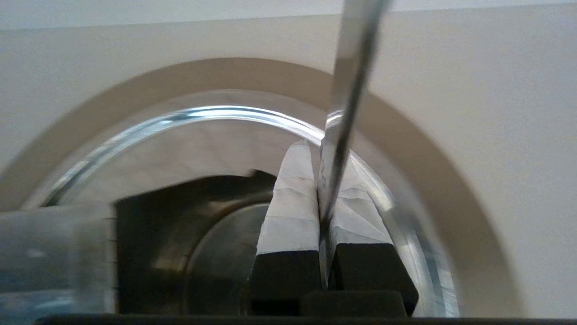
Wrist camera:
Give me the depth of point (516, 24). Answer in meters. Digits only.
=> 0.180
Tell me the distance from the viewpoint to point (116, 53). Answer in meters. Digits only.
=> 0.212
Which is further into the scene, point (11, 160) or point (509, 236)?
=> point (11, 160)
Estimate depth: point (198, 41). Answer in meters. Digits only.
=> 0.205
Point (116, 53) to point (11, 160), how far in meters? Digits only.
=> 0.099
